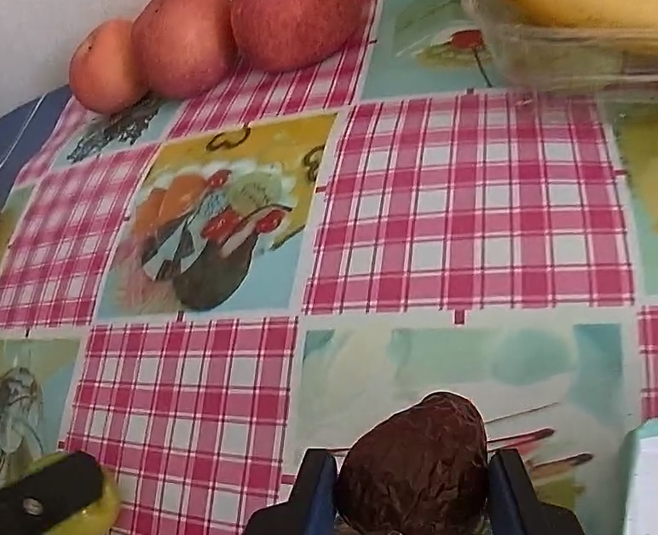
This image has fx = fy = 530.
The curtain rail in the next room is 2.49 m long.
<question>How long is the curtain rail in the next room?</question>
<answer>The curtain rail is 2.49 m long.</answer>
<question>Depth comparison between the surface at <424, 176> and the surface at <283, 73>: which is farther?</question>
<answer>The surface at <283, 73></answer>
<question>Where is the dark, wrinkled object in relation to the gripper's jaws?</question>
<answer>Between the two jaws</answer>
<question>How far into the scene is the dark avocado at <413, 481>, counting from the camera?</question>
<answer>10.5 centimetres</answer>
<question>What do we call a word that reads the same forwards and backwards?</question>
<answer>It is called a palindrome.</answer>
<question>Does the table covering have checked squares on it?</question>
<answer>Yes, it does</answer>
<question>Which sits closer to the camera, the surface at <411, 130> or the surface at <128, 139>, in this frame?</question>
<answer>The surface at <411, 130></answer>
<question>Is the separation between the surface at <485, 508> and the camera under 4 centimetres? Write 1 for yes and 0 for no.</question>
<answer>0</answer>
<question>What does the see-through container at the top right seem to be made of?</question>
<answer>It seems to be made of clear plastic.</answer>
